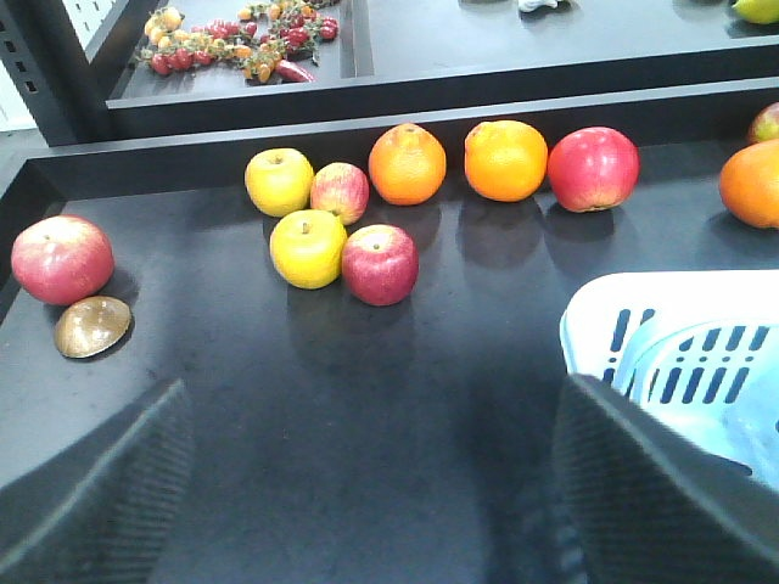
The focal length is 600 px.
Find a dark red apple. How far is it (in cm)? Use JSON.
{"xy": [63, 254], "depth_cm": 59.8}
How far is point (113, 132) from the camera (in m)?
0.821
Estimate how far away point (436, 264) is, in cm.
65.1
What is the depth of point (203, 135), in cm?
74.5
